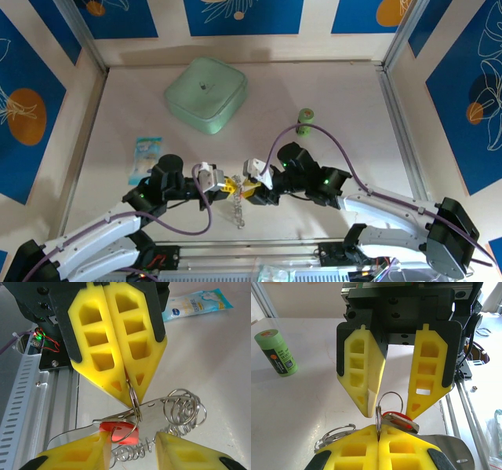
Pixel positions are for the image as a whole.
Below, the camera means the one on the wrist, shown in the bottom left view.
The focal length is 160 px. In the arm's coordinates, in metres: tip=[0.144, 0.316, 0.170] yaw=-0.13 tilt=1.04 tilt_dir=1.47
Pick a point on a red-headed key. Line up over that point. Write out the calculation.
Red-headed key: pixel (119, 431)
Where the gripper would land: (134, 444)
Offset right in the picture: about -0.010 m
Offset up in the picture: about 0.006 m
Picture right, in the arm's axes = (cos(yaw), sin(yaw)) = (cos(-0.13), sin(-0.13)) = (0.992, -0.130)
Picture up, in the arm's axes = (-sin(yaw), cos(yaw)) = (0.130, 0.992)
Move = offset right * picture right + offset up * picture up = -0.010 * (0.992, -0.130) + 0.006 * (0.130, 0.992) = (-0.009, 0.007) m
Target = tip + move = (0.144, 0.316) + (-0.009, 0.007) = (0.135, 0.323) m
Distance to move = sqrt((-0.009)^2 + 0.007^2) = 0.011 m
Lined up to begin with (within 0.02 m)? 0.011 < 0.02, so yes
